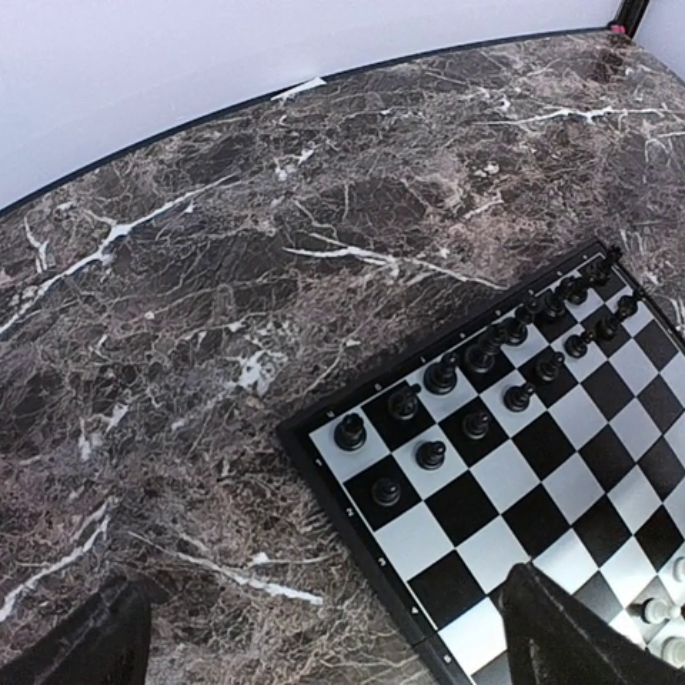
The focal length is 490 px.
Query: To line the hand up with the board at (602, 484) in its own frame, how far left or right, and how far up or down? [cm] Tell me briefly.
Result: Go 16.7 cm to the right and 9.0 cm down.
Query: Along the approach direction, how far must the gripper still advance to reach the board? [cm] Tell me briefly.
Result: 13.2 cm or so.
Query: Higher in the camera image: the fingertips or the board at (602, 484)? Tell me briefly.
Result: The board at (602, 484) is higher in the camera image.
